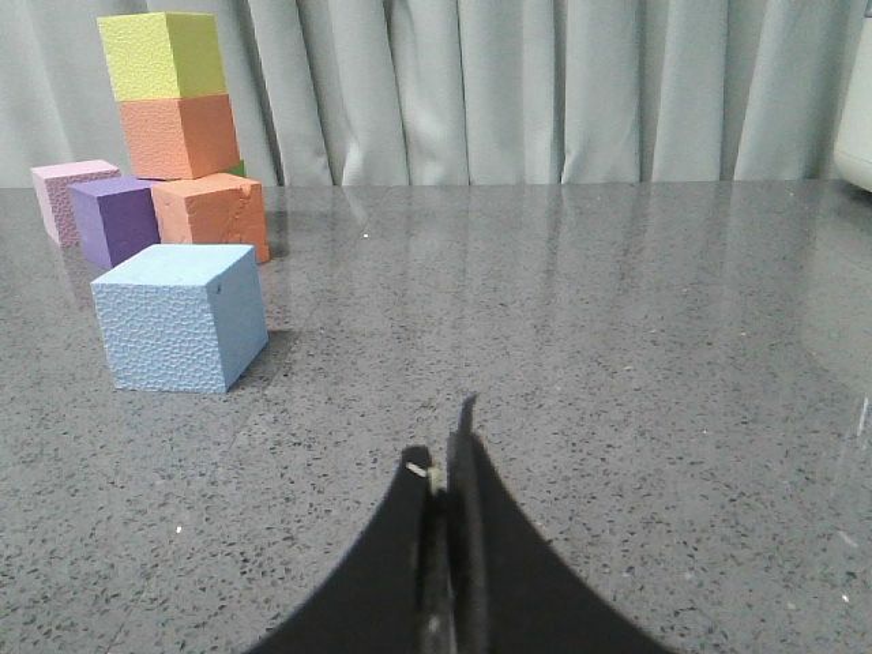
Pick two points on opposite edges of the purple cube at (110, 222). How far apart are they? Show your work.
Physical size ≈ 6.4 cm
Edge pixels: (78, 228), (155, 215)
Size in pixels = sqrt((155 - 78)^2 + (228 - 215)^2) = 78 px
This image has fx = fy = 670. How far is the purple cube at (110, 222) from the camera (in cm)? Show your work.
Distance = focal length * physical size / size in pixels = 670 * 6.4 / 78 = 55.0 cm
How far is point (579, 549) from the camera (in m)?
0.23
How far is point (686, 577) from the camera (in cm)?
22.2
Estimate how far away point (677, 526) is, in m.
0.24
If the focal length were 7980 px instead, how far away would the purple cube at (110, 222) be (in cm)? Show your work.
Distance = focal length * physical size / size in pixels = 7980 * 6.4 / 78 = 654.8 cm
